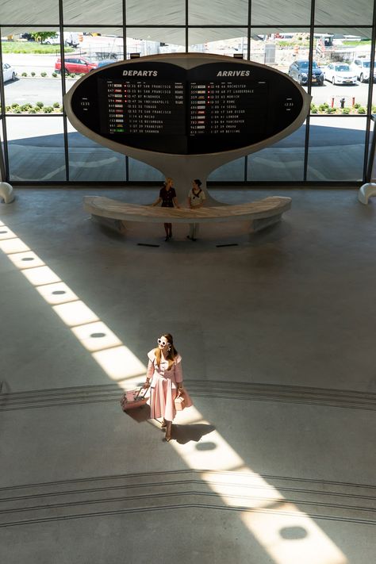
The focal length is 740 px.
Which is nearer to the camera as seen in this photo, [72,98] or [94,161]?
[72,98]

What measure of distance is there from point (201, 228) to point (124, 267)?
310 centimetres

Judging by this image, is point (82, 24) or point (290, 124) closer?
point (290, 124)

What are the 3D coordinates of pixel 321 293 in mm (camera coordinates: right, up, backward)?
(2162, -192, -12000)

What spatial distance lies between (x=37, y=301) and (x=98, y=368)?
2675 millimetres

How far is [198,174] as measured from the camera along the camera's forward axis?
622 inches

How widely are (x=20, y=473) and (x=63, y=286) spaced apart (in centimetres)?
536

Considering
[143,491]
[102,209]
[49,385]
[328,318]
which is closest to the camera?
[143,491]

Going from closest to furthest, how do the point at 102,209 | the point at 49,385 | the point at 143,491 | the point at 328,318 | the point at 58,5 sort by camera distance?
the point at 143,491 < the point at 49,385 < the point at 328,318 < the point at 102,209 < the point at 58,5

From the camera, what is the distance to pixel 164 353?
744 cm

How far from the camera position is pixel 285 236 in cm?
1505

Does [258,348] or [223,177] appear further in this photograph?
[223,177]

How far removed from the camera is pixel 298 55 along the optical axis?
1908cm

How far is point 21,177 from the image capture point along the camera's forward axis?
20125mm

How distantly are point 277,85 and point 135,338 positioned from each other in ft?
24.3

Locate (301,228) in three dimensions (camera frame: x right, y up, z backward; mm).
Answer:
(2387, 1122, -15664)

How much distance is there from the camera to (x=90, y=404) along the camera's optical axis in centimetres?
848

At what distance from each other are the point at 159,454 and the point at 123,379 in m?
1.74

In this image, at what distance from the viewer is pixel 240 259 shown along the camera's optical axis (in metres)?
13.7

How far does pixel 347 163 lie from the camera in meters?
20.3

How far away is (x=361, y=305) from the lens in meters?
11.5

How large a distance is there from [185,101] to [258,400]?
837 cm

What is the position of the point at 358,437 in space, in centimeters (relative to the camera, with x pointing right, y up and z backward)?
(180, -164, -784)
